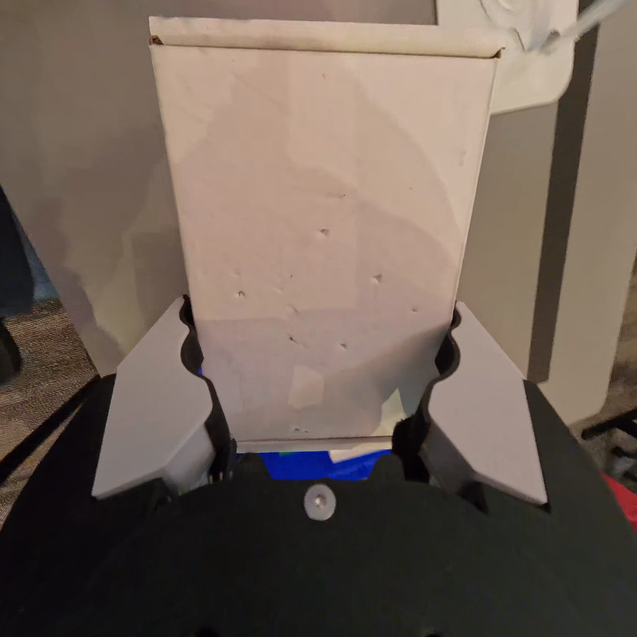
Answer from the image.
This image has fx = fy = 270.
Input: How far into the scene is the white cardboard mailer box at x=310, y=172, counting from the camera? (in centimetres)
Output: The range from the camera to the white cardboard mailer box at x=310, y=172 is 8.8 cm.
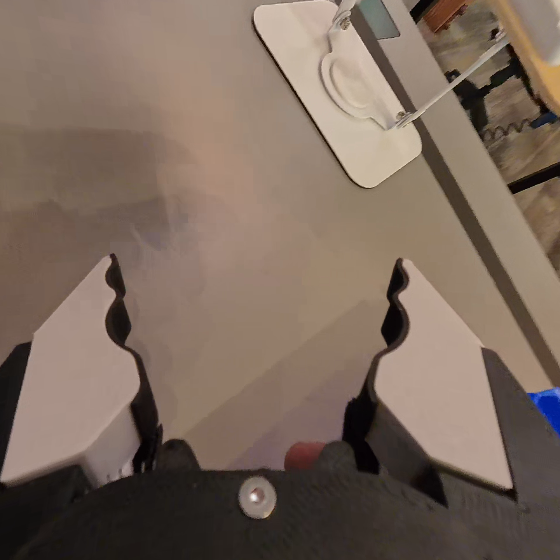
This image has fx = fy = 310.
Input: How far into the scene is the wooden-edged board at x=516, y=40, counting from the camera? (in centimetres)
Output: The range from the camera to the wooden-edged board at x=516, y=40 is 24.3 cm.
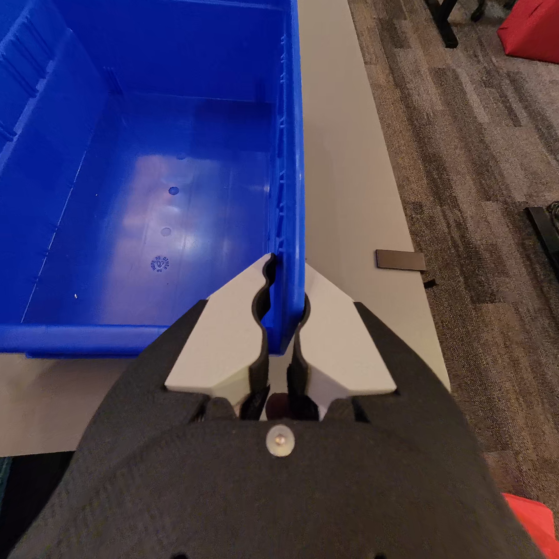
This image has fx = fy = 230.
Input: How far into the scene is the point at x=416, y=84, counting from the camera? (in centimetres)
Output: The range from the camera to the point at x=416, y=84 is 138.7 cm.
